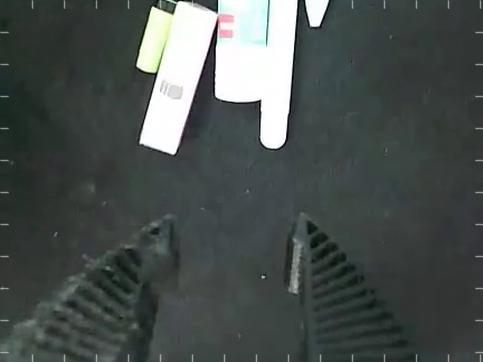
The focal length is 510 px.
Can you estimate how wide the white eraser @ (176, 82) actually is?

0.7 inches wide.

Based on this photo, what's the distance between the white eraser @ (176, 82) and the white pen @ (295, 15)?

It comes to 2.2 inches.

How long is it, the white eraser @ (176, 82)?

close to 2.5 inches

